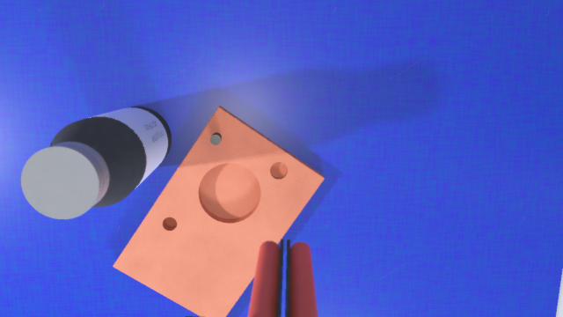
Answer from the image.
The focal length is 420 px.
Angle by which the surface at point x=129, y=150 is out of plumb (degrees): 20 deg
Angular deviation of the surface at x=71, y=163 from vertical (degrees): 90 deg
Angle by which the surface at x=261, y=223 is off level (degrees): 0 deg
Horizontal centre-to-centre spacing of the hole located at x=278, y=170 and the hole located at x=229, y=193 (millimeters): 37 mm
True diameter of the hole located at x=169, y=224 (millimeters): 10 mm
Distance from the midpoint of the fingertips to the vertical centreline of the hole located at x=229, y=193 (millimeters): 35 mm
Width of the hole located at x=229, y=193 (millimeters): 43 mm
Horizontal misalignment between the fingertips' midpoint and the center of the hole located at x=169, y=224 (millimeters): 81 mm
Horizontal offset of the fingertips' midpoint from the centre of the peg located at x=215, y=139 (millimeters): 35 mm
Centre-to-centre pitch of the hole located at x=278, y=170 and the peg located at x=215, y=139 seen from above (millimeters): 48 mm
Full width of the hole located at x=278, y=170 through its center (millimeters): 12 mm
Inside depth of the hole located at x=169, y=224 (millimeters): 10 mm
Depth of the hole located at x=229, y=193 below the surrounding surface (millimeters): 9 mm
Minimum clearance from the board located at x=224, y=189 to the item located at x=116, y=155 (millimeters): 11 mm
